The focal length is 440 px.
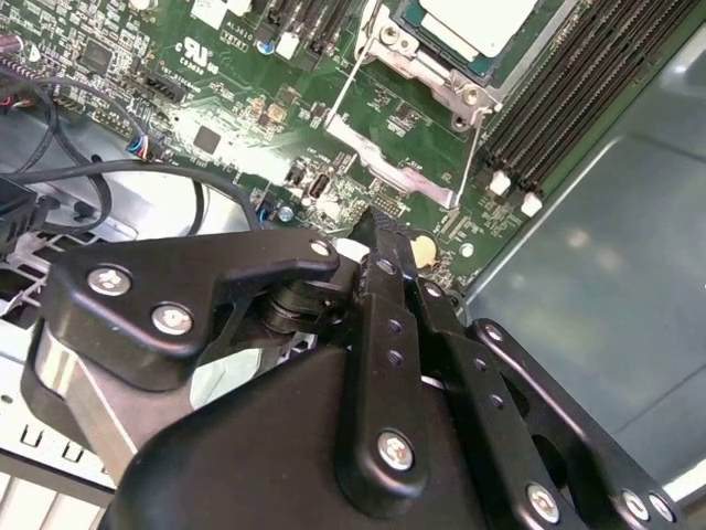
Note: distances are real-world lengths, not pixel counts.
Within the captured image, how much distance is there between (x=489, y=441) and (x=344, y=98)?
0.566 ft

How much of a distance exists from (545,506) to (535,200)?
0.171 m

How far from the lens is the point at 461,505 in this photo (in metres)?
0.067

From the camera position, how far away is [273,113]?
0.207 metres

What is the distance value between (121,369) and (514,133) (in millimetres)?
202

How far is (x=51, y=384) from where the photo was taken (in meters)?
0.072

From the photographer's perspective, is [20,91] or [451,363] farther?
[20,91]

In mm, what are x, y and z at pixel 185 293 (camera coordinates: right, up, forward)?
(-29, -5, 76)

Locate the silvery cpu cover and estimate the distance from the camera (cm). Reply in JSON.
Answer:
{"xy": [410, 46], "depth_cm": 19.1}

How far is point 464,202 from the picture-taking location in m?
0.230

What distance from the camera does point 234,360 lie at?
6.88 inches

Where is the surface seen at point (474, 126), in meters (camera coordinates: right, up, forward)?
(0.060, 0.066, 0.212)

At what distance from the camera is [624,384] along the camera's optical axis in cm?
14.2

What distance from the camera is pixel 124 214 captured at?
0.249m

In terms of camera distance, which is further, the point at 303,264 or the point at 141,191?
the point at 141,191

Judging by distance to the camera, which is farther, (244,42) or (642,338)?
(244,42)

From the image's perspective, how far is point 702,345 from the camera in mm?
128

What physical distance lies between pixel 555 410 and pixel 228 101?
18.6cm
